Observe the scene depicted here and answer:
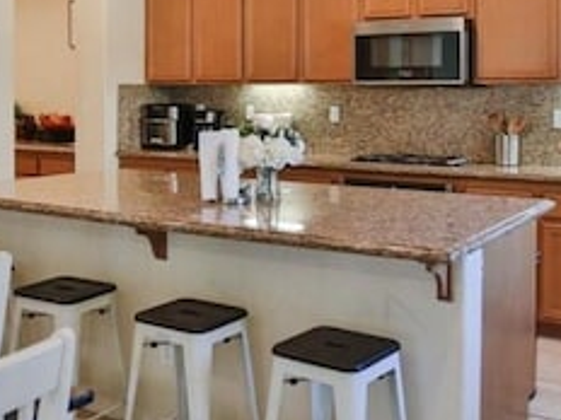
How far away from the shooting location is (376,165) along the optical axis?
503cm

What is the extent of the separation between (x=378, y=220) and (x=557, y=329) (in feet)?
7.32

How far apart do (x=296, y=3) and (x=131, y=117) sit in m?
1.55

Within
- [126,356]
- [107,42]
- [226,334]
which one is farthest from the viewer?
[107,42]

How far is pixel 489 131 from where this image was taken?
525 centimetres

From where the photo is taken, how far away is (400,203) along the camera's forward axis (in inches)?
127

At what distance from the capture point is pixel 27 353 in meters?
1.19

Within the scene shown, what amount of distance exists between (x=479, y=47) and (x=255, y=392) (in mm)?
2780

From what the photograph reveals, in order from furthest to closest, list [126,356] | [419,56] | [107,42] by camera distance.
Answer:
[107,42] > [419,56] > [126,356]

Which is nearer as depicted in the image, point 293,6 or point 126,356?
point 126,356

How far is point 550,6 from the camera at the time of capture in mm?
4703

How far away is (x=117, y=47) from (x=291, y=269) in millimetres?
3595

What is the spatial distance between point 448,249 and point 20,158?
5.65 m

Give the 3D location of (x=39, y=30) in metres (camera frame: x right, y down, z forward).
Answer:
(-2.23, -1.67, 7.66)

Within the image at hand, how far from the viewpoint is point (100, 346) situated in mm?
3447

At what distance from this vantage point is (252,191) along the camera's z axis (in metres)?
3.43

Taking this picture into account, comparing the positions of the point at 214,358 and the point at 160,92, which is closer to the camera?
the point at 214,358

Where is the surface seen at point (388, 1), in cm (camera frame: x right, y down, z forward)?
(67, -131, 521)

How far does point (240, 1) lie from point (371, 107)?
3.82 feet

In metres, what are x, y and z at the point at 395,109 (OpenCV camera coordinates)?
(0.76, -0.67, 5.60)

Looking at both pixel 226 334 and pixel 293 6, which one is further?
pixel 293 6

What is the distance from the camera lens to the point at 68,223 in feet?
11.4

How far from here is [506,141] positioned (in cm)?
504
